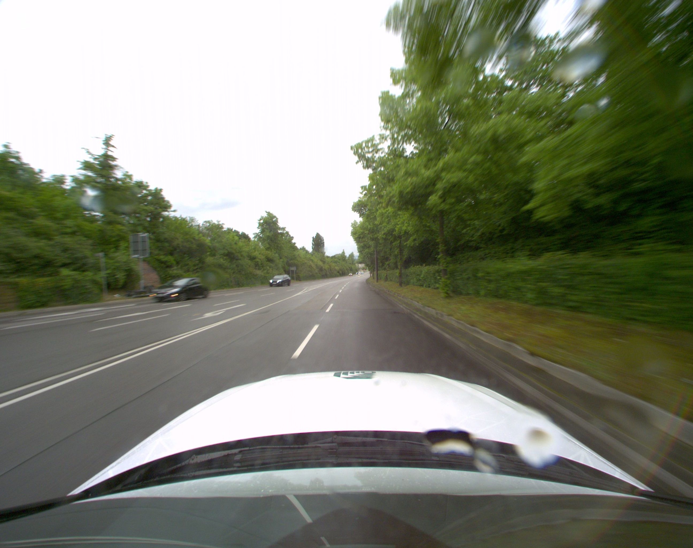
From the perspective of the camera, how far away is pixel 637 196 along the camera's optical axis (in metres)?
7.51

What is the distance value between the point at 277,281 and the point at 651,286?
114ft

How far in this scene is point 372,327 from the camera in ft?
24.9

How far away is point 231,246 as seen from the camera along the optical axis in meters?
33.7

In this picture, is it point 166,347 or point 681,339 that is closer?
point 681,339

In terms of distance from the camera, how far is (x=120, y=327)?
334 inches

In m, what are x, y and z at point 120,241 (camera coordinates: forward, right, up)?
(19.05, -16.99, 2.24)

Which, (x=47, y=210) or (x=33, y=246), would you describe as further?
(x=47, y=210)

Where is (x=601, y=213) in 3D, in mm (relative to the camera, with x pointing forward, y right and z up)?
(8667, 8377, 1949)

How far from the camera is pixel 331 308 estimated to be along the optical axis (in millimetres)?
12264

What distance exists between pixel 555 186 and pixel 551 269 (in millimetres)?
2080

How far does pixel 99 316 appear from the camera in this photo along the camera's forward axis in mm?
10964

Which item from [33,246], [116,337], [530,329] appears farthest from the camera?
[33,246]

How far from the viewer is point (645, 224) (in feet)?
23.2

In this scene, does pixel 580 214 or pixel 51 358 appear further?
pixel 580 214

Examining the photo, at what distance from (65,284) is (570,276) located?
20.3 m

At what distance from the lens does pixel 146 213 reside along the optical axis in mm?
21308

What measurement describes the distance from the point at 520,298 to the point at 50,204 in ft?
78.8

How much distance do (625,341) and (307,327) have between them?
21.6 ft

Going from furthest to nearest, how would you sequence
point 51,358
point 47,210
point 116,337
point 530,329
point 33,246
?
point 47,210, point 33,246, point 116,337, point 51,358, point 530,329

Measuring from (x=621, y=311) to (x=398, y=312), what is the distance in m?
7.05

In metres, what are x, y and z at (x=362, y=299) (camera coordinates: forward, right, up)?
(16.27, 0.70, -1.65)

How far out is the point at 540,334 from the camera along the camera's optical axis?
14.7ft
